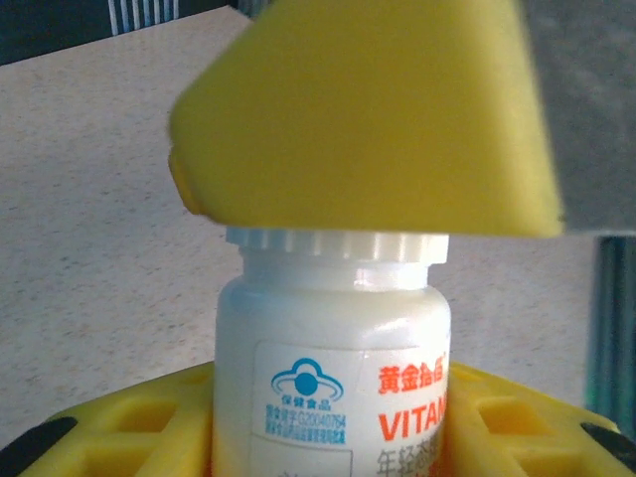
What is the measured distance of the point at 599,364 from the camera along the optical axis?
15.90 inches

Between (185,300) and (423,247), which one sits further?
(185,300)

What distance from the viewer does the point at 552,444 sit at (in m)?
0.058

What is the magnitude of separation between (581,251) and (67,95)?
669 millimetres

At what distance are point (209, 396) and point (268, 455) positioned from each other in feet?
0.054

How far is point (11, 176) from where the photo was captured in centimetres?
34.6

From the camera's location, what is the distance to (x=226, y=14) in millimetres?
654

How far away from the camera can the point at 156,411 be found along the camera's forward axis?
0.070 m

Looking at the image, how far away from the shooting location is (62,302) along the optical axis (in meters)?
0.292

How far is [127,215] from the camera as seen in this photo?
35.5cm

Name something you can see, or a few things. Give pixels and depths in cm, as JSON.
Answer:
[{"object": "white pill bottle", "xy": [334, 337], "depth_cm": 6.0}]

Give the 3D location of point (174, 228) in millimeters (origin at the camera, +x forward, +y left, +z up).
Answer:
(361, 134, 9)

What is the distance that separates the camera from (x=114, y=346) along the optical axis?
0.930 ft

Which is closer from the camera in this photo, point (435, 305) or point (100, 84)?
point (435, 305)

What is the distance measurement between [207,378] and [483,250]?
0.444 m

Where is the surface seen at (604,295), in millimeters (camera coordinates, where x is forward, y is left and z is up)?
(476, -357, -72)

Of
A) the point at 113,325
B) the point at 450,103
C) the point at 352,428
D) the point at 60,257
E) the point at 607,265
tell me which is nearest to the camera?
the point at 450,103

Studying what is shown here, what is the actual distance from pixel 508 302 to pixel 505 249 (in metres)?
0.081
